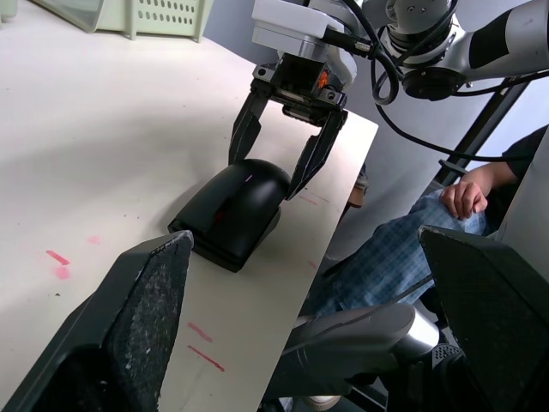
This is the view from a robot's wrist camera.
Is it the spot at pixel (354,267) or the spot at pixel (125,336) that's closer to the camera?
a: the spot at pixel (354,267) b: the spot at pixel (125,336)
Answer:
b: the spot at pixel (125,336)
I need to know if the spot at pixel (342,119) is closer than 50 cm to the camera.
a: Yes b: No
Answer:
a: Yes
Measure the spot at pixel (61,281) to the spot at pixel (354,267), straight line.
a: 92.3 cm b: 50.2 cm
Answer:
a: 92.3 cm
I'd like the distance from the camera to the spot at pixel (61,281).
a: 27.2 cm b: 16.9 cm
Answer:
b: 16.9 cm
